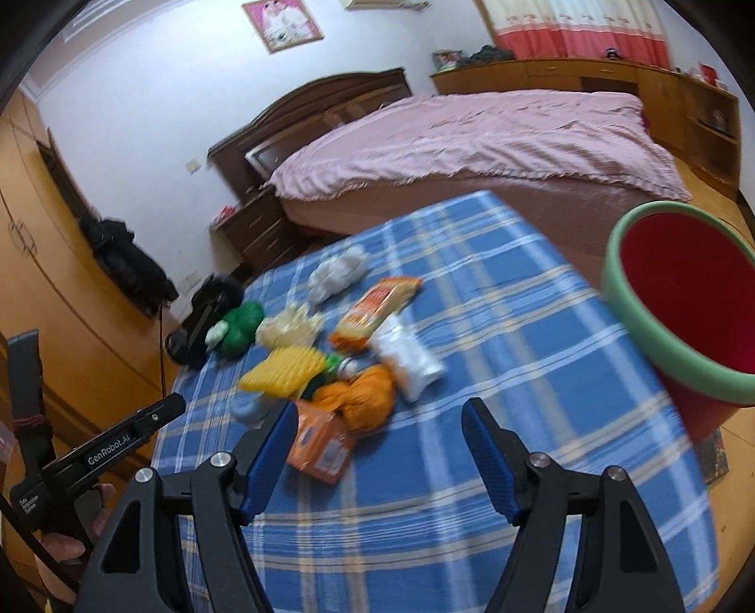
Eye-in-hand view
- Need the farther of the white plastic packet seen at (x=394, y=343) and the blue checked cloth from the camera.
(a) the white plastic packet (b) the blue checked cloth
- (a) the white plastic packet
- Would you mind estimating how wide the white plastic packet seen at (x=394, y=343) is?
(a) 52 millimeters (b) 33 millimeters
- (b) 33 millimeters
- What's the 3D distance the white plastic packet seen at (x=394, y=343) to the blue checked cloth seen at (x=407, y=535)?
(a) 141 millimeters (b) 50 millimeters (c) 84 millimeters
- (a) 141 millimeters
